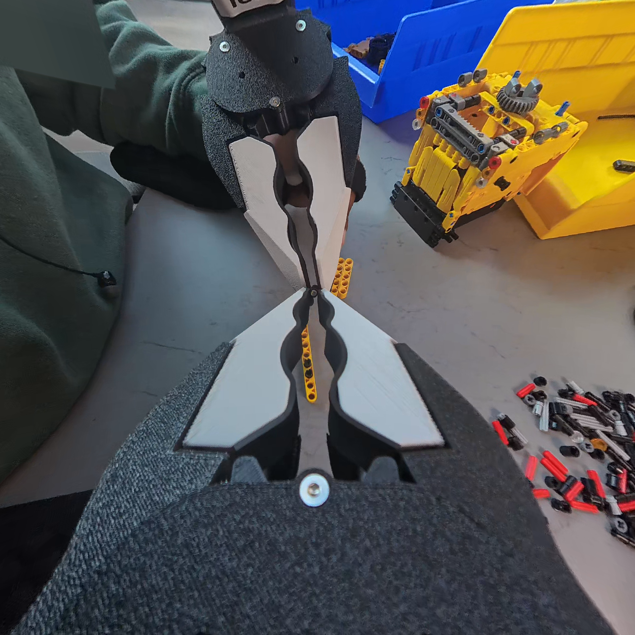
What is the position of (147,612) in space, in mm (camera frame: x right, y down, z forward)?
(-24, 42, 38)

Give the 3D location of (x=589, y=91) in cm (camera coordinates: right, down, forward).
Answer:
(34.5, -28.6, 33.7)

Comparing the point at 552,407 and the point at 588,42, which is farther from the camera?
the point at 588,42

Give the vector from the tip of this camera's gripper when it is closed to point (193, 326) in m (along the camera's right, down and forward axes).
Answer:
(-0.103, 0.022, 0.070)

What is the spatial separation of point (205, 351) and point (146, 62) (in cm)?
26.0

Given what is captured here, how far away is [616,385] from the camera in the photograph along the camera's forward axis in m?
0.215

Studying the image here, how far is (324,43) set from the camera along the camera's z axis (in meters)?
0.145

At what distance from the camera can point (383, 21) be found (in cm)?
43.4

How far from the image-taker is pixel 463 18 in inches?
11.41

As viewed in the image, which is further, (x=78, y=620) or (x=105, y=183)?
(x=105, y=183)

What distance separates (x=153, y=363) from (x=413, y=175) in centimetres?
28.7

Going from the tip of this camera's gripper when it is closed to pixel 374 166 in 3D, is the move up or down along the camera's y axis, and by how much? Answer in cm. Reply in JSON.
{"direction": "up", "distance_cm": 16.6}

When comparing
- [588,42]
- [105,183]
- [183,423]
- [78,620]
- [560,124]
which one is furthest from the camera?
[588,42]

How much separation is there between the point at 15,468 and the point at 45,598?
0.213 metres

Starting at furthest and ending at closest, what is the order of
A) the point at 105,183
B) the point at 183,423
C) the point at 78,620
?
1. the point at 105,183
2. the point at 183,423
3. the point at 78,620

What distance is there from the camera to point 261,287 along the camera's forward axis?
24.2 centimetres

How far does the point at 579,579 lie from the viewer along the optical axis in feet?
0.533

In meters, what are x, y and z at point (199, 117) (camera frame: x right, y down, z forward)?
(-0.107, -0.181, 0.241)

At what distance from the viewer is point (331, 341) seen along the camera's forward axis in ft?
0.345

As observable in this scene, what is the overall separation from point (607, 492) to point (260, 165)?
31.2cm

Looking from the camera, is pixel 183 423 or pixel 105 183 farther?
pixel 105 183

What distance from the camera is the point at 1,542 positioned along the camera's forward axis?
5.68 inches

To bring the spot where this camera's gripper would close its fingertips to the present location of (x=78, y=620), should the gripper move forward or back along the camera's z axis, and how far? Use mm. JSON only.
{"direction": "back", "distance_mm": 115}

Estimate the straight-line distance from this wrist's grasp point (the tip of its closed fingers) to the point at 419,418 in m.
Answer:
0.096

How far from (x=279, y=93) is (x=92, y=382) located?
0.234 meters

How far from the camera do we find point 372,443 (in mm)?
66

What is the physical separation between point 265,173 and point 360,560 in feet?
0.552
